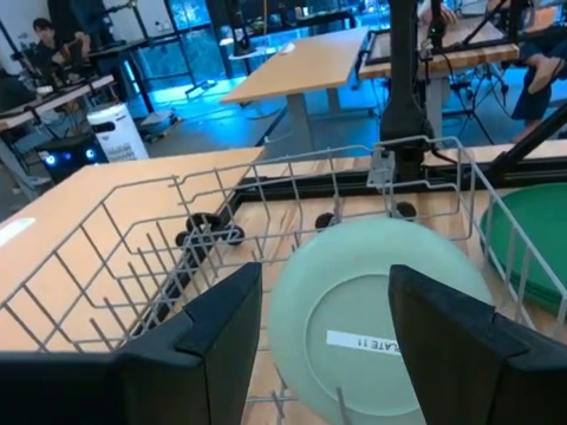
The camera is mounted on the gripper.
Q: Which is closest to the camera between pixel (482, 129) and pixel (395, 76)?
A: Pixel (395, 76)
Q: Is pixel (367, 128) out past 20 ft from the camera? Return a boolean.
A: False
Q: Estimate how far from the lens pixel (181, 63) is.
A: ~16.4 ft
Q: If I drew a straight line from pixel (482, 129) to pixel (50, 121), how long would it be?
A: ~11.7 ft
